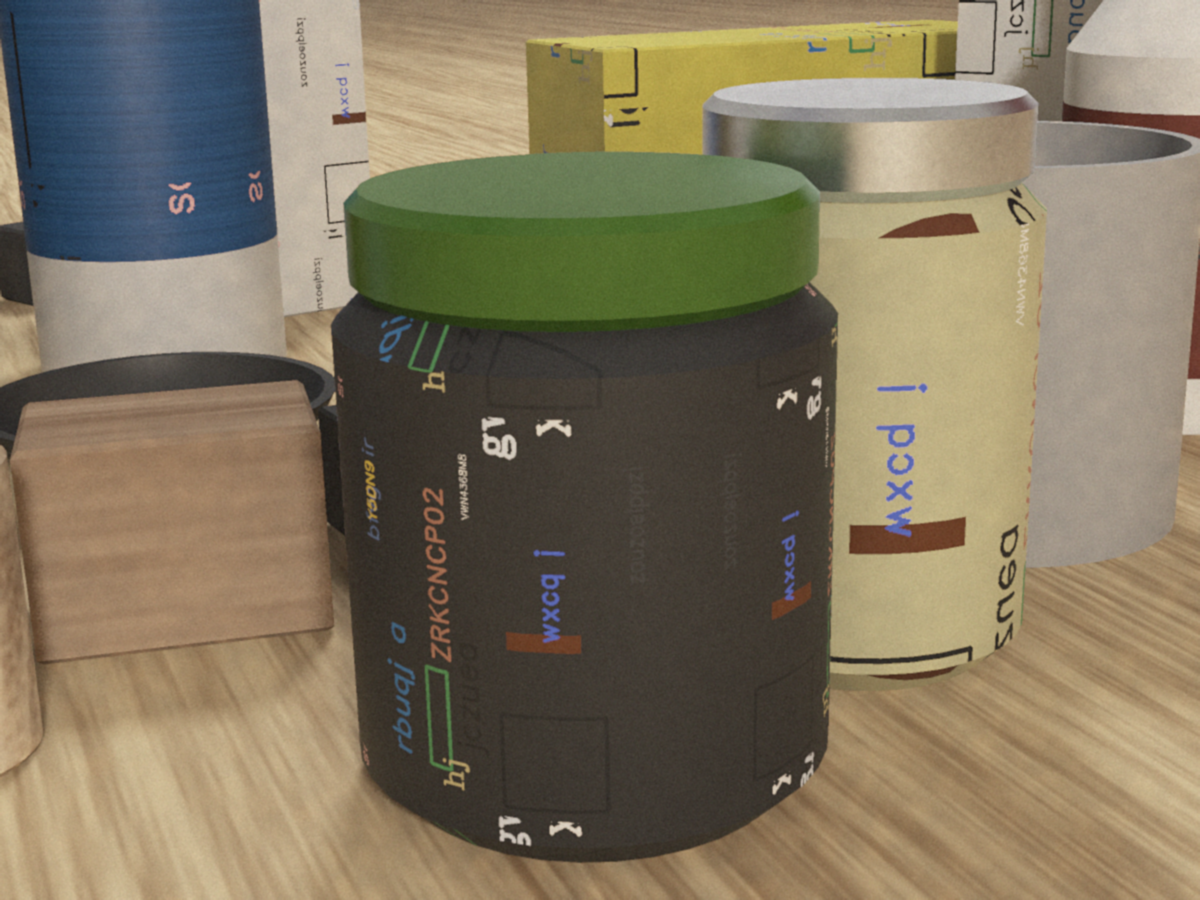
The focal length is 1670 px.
measured depth of the jar near (588, 495): 0.22 meters.
camera-to-block near (171, 520) distance: 0.31 meters.
the spot at (710, 307) distance from lens: 0.22 meters.
depth order the spot at (810, 346) vs the spot at (1095, 525) - farther: The spot at (1095, 525).
camera depth of the spot at (1067, 832): 0.25 meters.
the jar near (588, 495) / the block near (171, 520) distance: 0.12 meters.
the spot at (517, 301) depth: 0.22 meters.
sensor-to-spot at (992, 71) distance: 0.52 meters.
